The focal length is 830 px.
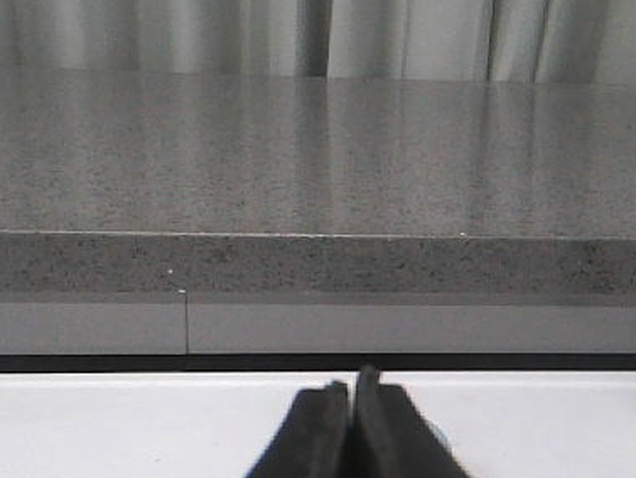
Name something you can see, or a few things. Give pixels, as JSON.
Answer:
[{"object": "bell", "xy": [441, 434]}]

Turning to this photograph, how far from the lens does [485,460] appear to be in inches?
17.87

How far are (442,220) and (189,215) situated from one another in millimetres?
166

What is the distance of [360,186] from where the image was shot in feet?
2.020

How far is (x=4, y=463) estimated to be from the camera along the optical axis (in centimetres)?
44.7

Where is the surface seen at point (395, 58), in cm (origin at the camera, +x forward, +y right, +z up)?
(111.6, 10.5, 24.3)

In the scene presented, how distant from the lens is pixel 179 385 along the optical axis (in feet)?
1.726

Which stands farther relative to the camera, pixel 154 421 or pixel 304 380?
pixel 304 380

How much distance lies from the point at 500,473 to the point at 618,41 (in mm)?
860

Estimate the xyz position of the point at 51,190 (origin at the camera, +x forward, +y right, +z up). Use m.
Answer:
(0.592, -0.187, 0.034)

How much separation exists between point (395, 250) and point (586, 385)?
154 mm

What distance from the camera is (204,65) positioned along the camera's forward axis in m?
1.104

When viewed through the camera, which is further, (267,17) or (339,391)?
(267,17)

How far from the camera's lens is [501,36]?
3.573 feet

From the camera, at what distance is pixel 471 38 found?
107.5 cm

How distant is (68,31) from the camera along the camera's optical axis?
1076 millimetres

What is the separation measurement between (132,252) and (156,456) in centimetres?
12.7
